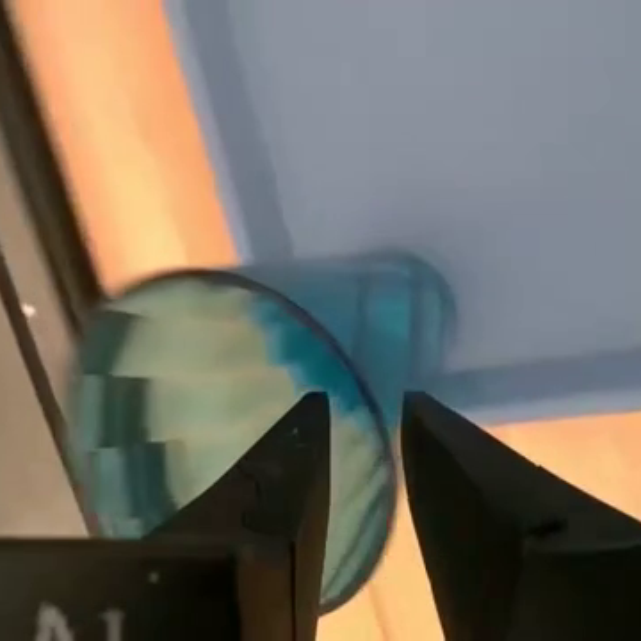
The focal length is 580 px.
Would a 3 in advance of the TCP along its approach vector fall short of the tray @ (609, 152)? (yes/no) Yes
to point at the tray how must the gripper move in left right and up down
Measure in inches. Needs 3.9 in to the right and 1.7 in up to point at the tray.
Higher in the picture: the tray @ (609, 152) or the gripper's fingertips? In the picture, the tray @ (609, 152) appears higher than the gripper's fingertips.
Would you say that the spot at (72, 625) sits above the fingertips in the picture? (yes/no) No.
